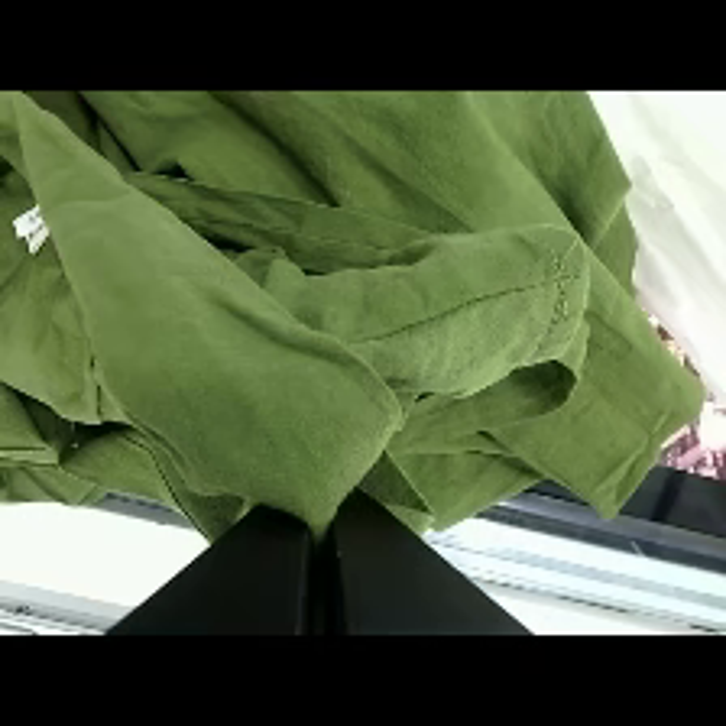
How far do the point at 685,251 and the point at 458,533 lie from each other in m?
0.205

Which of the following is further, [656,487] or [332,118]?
[656,487]

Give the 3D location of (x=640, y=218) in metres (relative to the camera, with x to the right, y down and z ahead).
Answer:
(0.166, -0.093, 0.380)

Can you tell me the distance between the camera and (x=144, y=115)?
0.338 metres

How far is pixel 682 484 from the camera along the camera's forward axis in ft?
1.467

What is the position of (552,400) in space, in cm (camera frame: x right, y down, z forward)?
(11.3, -0.1, 35.5)

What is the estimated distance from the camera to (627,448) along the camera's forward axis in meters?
0.378

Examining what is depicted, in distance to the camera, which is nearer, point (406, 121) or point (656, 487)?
point (406, 121)

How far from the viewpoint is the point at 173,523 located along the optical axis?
0.472 m

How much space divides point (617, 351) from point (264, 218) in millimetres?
177

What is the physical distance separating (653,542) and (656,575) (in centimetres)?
2.4

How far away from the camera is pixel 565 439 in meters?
0.382

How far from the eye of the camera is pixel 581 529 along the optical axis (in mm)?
462

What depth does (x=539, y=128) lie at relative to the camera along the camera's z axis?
0.321 m

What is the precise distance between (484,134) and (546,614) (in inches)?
12.35

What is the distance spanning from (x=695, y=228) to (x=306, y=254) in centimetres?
20.8

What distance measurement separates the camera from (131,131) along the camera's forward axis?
0.340 metres

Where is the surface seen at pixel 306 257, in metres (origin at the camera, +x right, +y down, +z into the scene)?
(-0.004, -0.063, 0.325)

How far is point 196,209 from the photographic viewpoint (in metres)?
0.322

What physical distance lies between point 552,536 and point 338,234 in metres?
0.256
